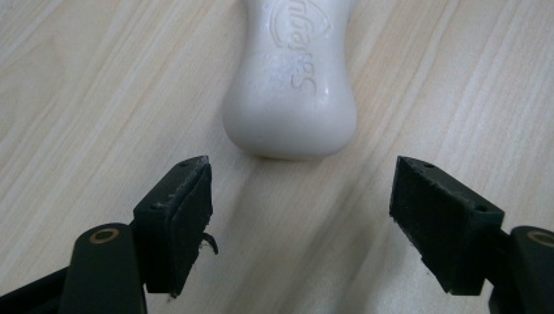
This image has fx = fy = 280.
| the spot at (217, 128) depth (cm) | 13 |
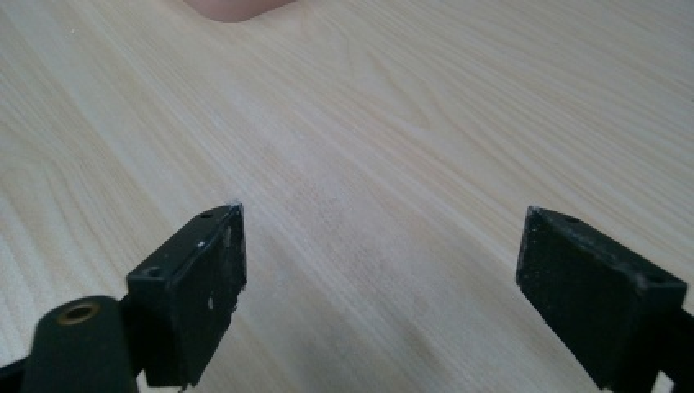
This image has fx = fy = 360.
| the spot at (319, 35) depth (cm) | 22 |
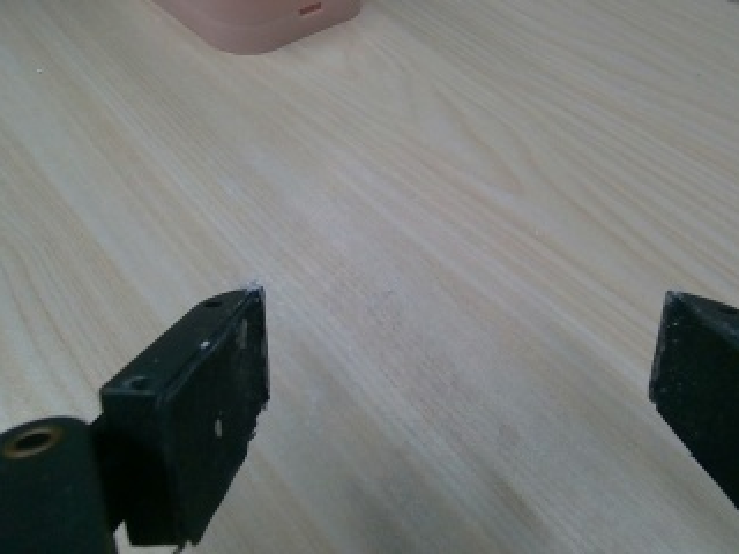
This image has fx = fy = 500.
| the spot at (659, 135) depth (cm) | 21 |
